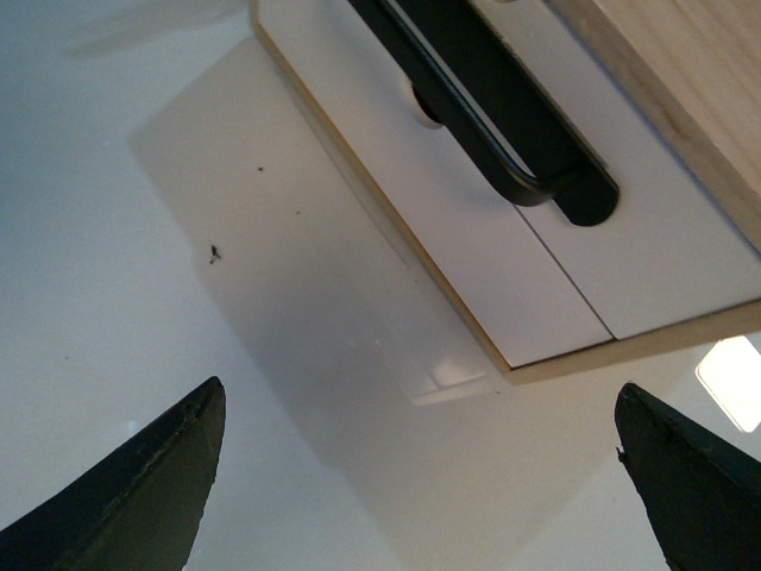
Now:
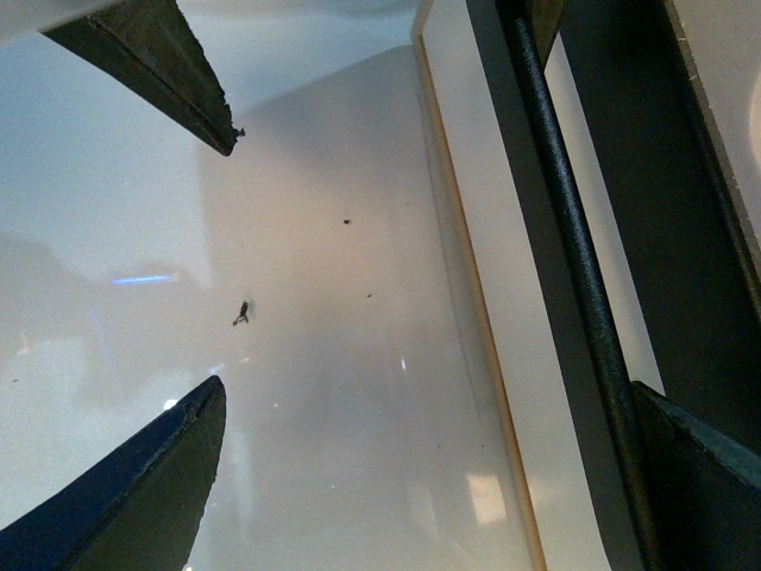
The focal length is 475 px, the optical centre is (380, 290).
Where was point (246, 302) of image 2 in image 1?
[213, 244]
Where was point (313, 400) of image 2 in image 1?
[290, 295]
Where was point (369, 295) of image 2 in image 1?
[298, 213]
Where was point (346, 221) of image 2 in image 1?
[260, 169]
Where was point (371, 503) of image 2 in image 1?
[359, 347]
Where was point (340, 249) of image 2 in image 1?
[264, 189]
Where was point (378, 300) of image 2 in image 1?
[306, 214]
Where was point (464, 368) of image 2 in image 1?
[383, 237]
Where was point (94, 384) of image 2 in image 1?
[127, 341]
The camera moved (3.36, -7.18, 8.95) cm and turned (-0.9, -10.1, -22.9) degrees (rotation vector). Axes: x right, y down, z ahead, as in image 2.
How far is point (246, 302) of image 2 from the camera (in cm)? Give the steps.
Same point in image 1: (213, 244)
Lens distortion: small
Without the rotation = (213, 244) rotated by (0.9, 10.1, 22.9) degrees = (331, 196)
Shift in y = 196 - 302 = -106 px
Pixels from centre = 196 - 290 = -94 px
Depth = (focal length * move down - pixels from centre * move ahead) / shift = (475 * (-7.18) - (-94) * 8.95) / (-106) = (-3410.5 - (-841.3)) / (-106) = -2569.2 / (-106) = 24.2 cm
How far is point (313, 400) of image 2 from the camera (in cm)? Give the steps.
Same point in image 1: (290, 295)
Lens distortion: small
Without the rotation = (290, 295) rotated by (0.9, 10.1, 22.9) degrees = (379, 269)
Shift in y = 269 - 400 = -131 px
Pixels from centre = 269 - 290 = -21 px
Depth = (focal length * move down - pixels from centre * move ahead) / shift = (475 * (-7.18) - (-21) * 8.95) / (-131) = (-3410.5 - (-187.95)) / (-131) = -3222.55 / (-131) = 24.6 cm
